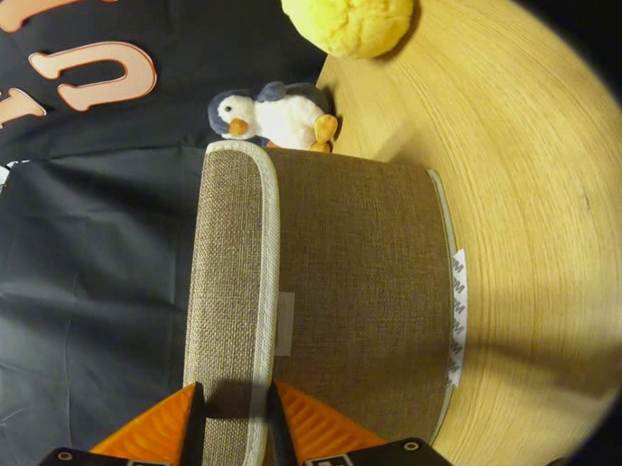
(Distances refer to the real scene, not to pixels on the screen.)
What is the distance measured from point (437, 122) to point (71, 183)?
4.657 feet

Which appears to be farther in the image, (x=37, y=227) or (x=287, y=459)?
(x=37, y=227)

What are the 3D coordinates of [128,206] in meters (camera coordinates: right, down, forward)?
(-0.698, -0.136, 0.995)

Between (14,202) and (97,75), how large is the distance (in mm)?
1097

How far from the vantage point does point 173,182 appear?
3.401 ft

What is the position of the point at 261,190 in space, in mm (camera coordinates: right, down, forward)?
(-25, -26, 154)

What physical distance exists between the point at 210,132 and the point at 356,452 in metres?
1.07

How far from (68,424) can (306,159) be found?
1382 mm

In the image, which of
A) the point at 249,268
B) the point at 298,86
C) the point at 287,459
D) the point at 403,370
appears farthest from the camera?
the point at 298,86

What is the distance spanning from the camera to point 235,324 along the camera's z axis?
12.8 cm

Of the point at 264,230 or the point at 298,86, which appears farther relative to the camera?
the point at 298,86

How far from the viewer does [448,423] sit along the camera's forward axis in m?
0.17

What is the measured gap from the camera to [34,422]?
22.81 inches

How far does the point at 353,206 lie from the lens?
0.20m

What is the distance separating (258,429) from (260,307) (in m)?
0.07

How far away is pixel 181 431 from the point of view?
7.6 cm

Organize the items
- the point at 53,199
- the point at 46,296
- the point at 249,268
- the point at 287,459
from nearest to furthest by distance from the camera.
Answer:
the point at 287,459, the point at 249,268, the point at 46,296, the point at 53,199

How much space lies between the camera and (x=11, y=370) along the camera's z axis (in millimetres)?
655

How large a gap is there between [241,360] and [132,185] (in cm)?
116.9

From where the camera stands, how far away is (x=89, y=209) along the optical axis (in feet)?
3.21

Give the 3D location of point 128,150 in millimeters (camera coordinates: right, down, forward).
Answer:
(-716, -416, 1009)

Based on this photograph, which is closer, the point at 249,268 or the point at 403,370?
the point at 249,268

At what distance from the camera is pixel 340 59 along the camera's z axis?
0.44 metres
